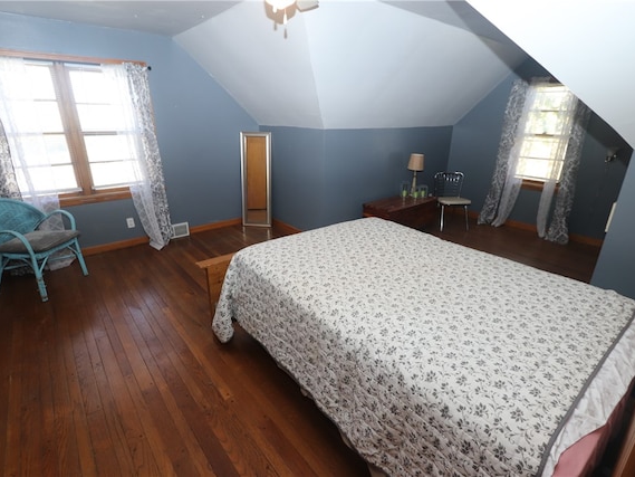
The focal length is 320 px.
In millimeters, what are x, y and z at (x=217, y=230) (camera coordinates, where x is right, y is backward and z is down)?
(-1379, -4379, -109)

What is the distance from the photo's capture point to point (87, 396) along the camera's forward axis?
1.82m

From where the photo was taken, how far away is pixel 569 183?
3.87m

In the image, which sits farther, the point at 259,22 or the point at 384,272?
the point at 259,22

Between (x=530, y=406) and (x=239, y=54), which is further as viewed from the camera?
(x=239, y=54)

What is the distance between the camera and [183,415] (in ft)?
5.61

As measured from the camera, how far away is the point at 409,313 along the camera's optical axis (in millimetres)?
1423

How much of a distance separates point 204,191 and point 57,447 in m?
3.13

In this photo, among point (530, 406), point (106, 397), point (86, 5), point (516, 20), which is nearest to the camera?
point (530, 406)

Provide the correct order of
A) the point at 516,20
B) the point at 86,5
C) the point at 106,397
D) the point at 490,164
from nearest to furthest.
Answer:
the point at 516,20, the point at 106,397, the point at 86,5, the point at 490,164

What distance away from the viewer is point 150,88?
138 inches

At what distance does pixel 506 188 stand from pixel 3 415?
17.4ft

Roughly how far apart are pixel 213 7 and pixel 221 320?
2.44 metres

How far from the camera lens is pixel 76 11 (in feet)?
8.79

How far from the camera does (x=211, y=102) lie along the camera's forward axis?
394 cm

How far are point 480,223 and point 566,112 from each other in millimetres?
1701

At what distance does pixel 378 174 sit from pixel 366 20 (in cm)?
209

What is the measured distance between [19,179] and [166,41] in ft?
6.61

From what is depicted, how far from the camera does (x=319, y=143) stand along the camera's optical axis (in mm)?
3634

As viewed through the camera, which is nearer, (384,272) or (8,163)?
(384,272)

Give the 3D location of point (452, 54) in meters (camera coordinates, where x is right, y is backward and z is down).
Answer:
(1.34, -3.16, -1.83)

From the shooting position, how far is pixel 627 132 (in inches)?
64.8

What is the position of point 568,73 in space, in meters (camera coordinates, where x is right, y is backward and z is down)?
(1.16, -1.46, -0.76)
